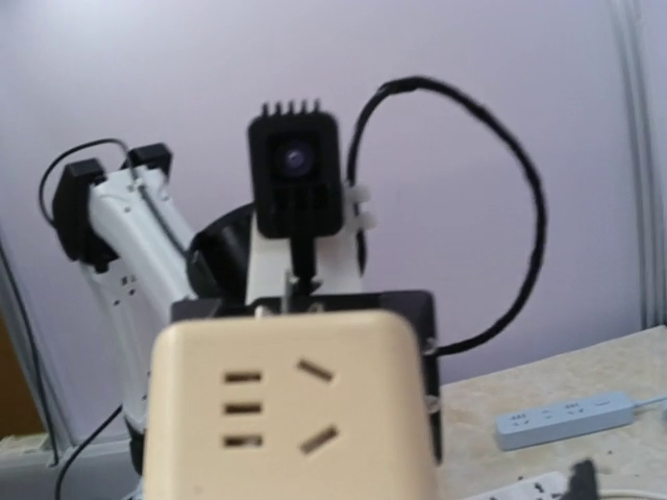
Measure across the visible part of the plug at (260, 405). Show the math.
True size ≈ 5.5 cm
Edge pixels: (149, 405), (424, 405)
Size in the image = 424 - 149 = 275 px
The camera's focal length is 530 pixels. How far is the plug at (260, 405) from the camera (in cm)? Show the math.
Depth = focal length * true size / size in the image = 530 * 5.5 / 275 = 10.6 cm
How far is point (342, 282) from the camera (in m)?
0.23
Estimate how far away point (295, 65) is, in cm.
71.7
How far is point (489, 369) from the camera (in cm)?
84.7
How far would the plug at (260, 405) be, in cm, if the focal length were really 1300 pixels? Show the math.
Depth = focal length * true size / size in the image = 1300 * 5.5 / 275 = 26.0 cm
